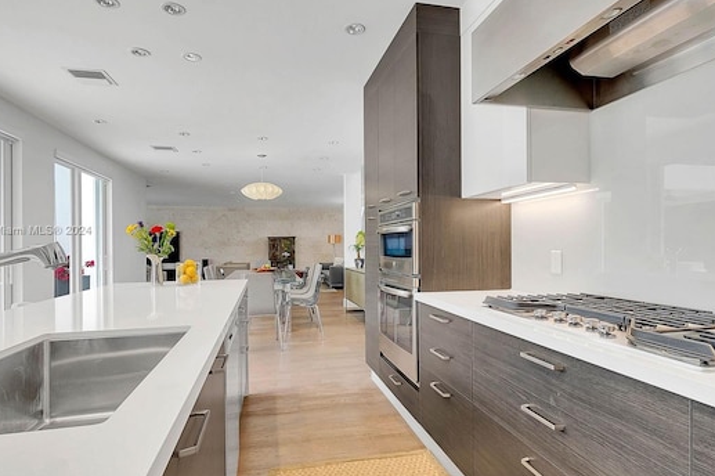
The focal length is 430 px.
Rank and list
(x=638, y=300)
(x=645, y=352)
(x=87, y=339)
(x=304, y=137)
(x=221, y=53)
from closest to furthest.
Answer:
(x=645, y=352), (x=87, y=339), (x=638, y=300), (x=221, y=53), (x=304, y=137)

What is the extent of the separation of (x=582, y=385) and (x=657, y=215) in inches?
32.9

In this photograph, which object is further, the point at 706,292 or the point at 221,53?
the point at 221,53

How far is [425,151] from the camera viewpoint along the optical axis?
249 cm

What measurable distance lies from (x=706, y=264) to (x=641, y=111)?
66 cm

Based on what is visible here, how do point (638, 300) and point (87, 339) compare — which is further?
point (638, 300)

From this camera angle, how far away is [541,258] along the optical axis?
227cm

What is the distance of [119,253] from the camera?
295 inches

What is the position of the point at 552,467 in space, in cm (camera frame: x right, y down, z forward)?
(58, 68, 130)

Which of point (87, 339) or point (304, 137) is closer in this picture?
point (87, 339)

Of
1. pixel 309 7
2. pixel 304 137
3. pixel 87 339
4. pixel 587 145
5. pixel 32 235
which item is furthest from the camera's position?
pixel 304 137

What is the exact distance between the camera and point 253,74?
11.5 feet

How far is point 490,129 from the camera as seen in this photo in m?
2.20

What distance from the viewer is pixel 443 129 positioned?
8.22 ft

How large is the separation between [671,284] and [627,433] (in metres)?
0.76

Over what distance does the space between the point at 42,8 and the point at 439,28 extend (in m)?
2.33

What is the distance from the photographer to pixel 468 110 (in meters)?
2.43

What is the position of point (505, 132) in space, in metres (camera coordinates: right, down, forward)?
(0.71, -0.51, 2.07)

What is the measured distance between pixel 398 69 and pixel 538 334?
2017 mm

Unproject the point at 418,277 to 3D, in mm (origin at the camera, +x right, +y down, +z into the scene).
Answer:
(346, 222, 2454)

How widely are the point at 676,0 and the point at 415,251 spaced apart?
61.3 inches

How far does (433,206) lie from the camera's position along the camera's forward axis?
2471 mm

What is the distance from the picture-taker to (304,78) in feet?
11.8
